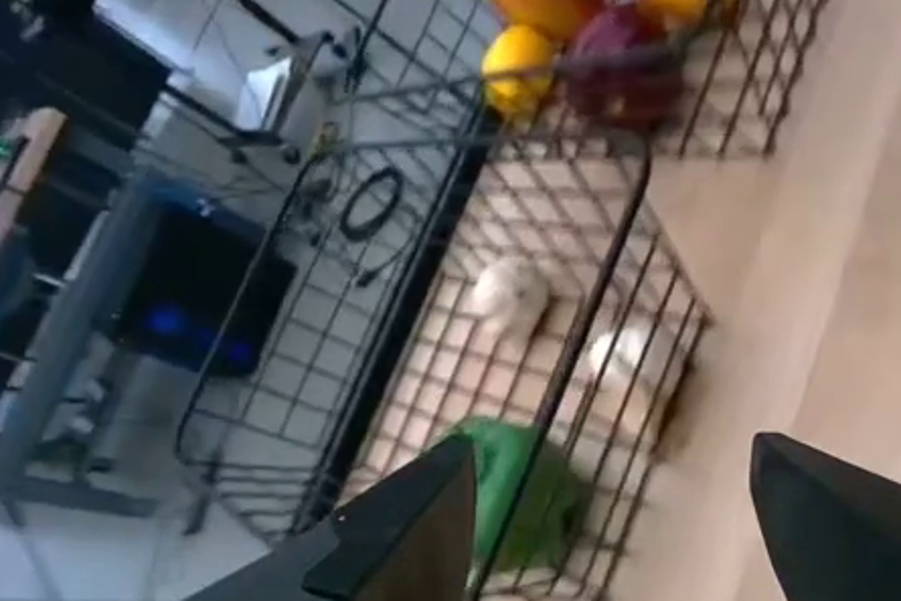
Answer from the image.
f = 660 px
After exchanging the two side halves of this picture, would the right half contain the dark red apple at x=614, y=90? no
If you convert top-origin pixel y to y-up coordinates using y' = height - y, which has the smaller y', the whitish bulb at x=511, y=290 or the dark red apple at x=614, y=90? the whitish bulb
